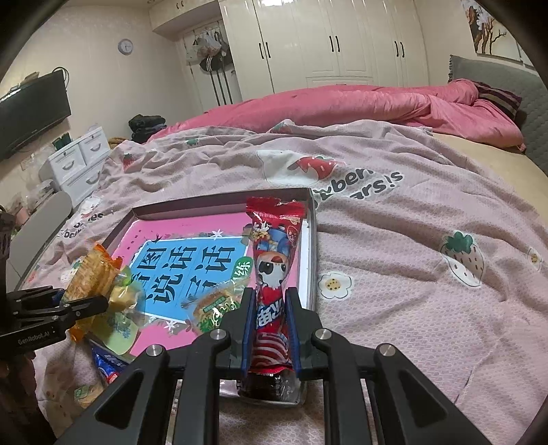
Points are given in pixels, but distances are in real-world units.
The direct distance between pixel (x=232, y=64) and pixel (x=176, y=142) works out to 282.8 cm.
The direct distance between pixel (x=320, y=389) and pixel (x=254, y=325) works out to 7.4 cm.
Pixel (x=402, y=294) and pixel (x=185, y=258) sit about 23.0 cm from each other.
